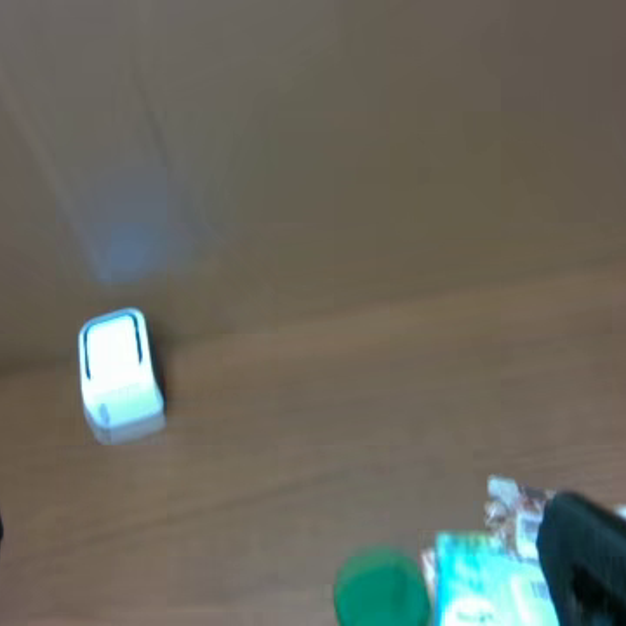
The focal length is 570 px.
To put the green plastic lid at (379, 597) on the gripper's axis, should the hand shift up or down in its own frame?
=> Down
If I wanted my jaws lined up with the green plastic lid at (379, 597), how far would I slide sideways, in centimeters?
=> Right: 7.2cm
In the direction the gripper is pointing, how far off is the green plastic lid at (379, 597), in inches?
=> 7.8in
